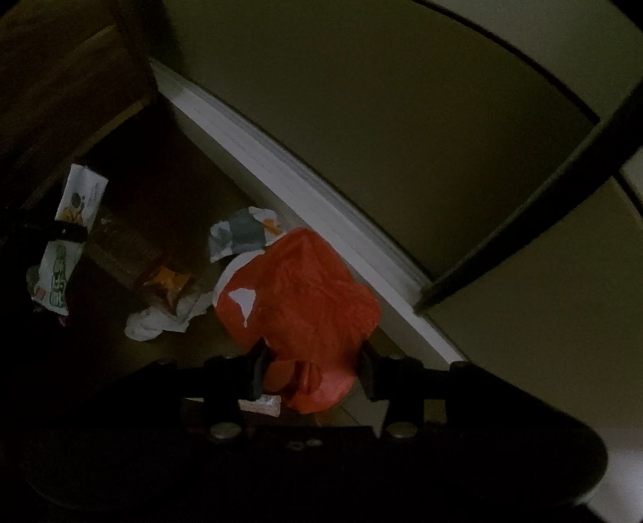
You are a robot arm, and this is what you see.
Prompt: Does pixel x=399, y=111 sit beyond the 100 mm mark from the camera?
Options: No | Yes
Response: Yes

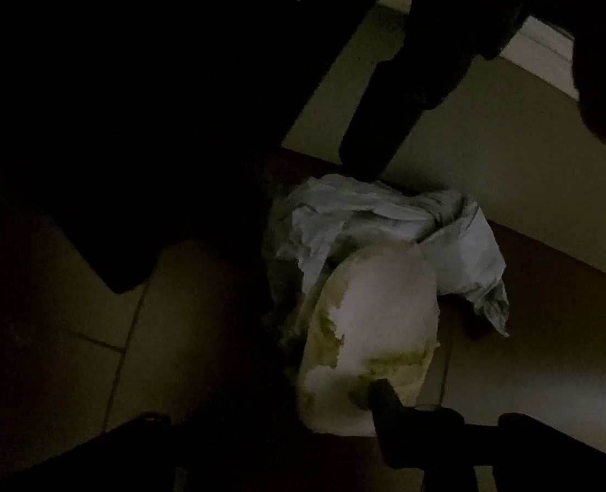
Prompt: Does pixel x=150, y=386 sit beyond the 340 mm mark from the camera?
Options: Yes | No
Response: No

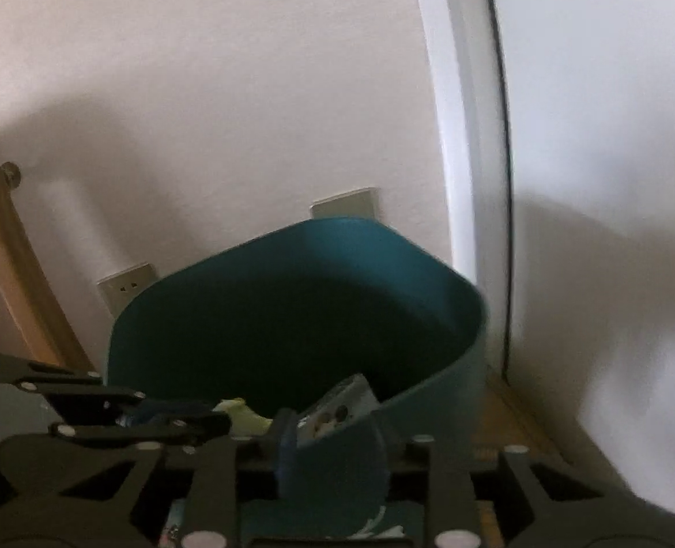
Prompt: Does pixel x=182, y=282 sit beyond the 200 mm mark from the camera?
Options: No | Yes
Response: Yes

